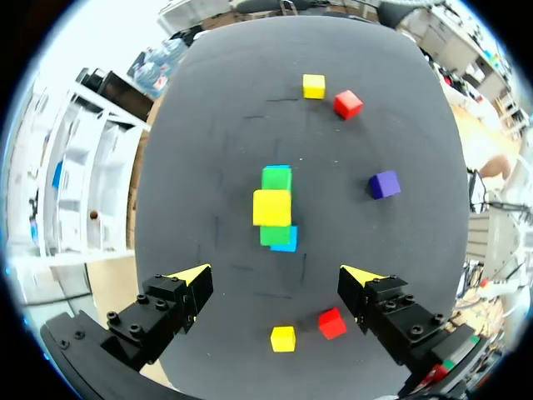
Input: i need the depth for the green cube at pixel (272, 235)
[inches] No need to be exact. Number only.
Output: 7
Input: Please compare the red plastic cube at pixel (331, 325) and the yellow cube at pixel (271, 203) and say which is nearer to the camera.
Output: yellow cube
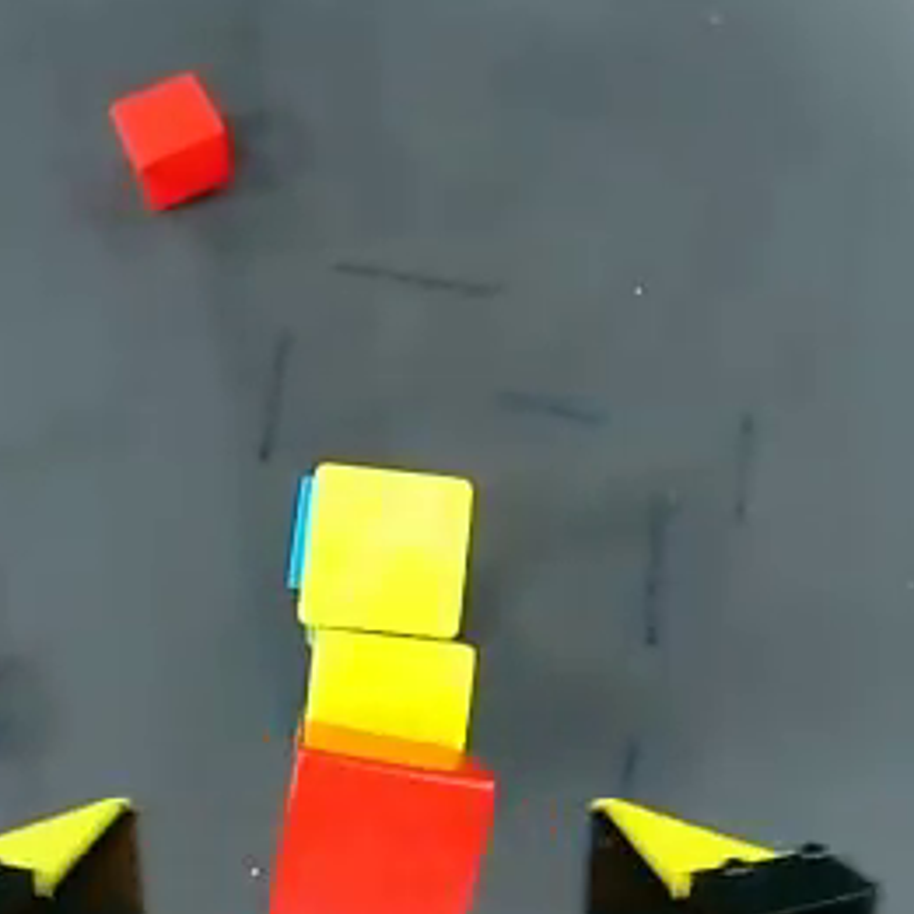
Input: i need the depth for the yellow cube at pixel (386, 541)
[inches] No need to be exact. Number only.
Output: 5
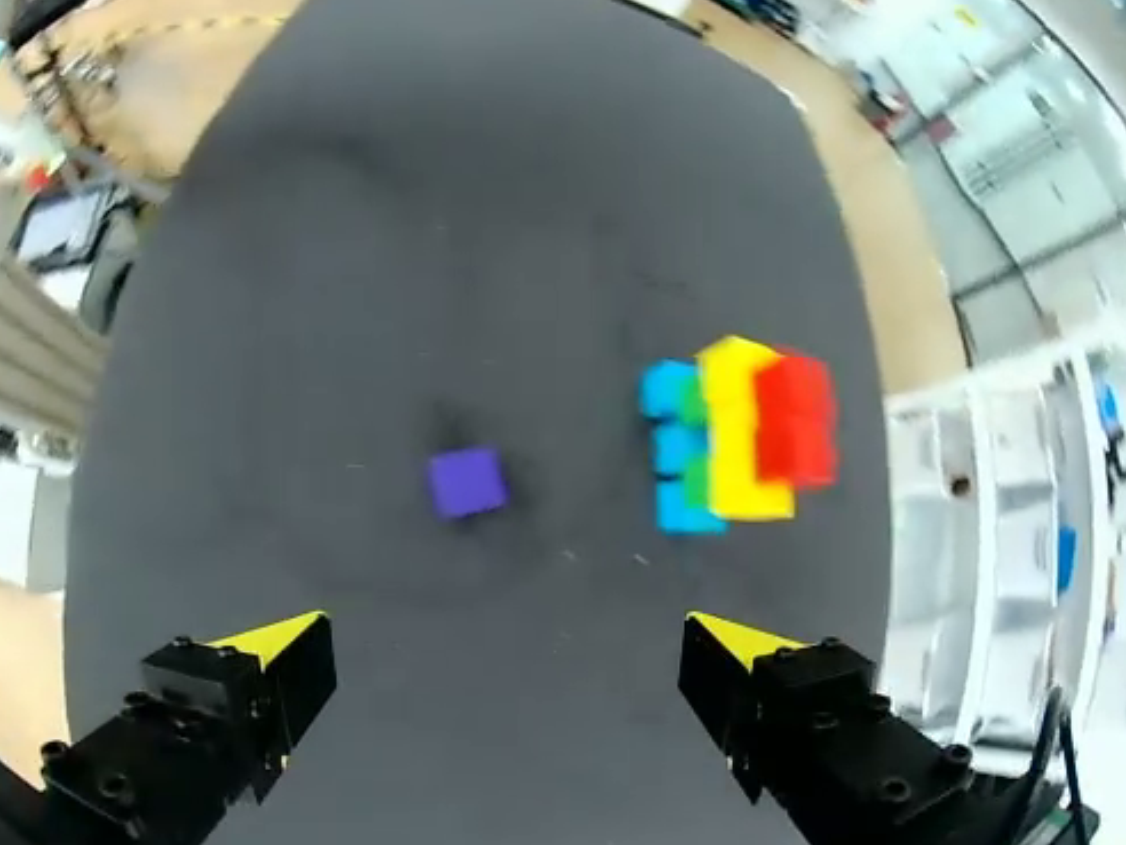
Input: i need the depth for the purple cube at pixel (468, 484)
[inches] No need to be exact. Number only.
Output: 9
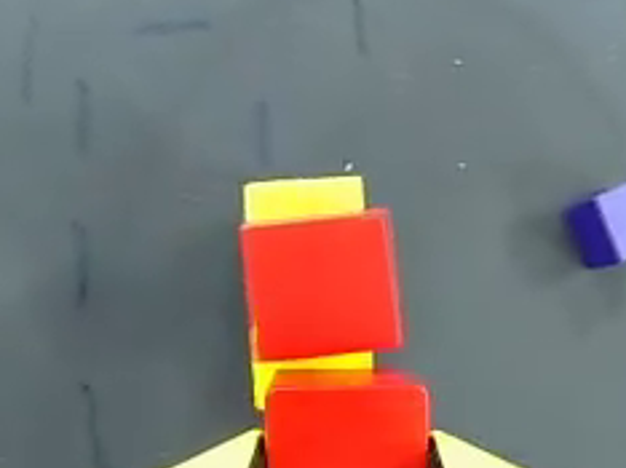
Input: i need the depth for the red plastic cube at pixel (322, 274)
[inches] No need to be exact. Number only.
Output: 5
